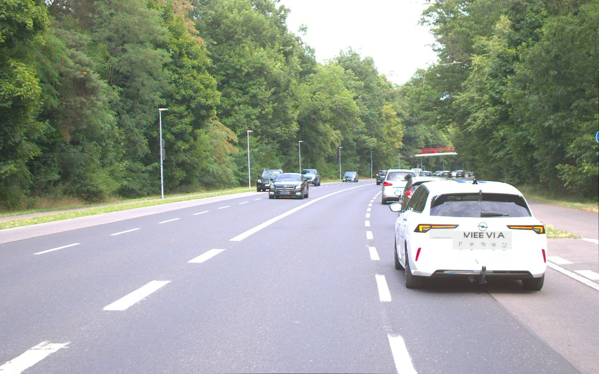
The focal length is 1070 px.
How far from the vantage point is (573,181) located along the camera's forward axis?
5285 centimetres

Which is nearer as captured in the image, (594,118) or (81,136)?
(594,118)

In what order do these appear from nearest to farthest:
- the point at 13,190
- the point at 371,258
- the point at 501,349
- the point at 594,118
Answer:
the point at 501,349, the point at 371,258, the point at 13,190, the point at 594,118

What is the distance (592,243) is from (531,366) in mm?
15153

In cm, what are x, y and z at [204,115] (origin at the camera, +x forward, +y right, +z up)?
(7372, -640, 462)

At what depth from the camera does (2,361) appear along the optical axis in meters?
8.48

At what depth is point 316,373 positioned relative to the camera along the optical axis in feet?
27.0

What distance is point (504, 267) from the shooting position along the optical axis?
1240cm

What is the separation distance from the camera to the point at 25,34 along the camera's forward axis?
3713 centimetres

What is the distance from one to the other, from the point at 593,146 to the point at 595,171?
148 inches

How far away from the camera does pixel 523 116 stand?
57.8m

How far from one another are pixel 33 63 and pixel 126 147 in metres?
24.1

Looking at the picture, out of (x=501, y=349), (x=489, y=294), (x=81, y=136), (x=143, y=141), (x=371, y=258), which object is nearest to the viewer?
(x=501, y=349)

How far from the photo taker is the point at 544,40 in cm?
5827

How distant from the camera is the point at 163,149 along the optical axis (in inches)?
3086

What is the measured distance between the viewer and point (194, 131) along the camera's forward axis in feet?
237

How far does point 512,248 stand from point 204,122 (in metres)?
64.3

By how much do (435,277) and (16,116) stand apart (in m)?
28.7

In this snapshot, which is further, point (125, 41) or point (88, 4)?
point (125, 41)

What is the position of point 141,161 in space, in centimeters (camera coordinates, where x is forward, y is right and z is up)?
(6610, -967, 131)

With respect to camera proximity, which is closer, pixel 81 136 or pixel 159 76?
pixel 81 136

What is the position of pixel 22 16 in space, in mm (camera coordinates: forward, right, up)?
(35976, -9236, 5597)

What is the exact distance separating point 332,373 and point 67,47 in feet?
119
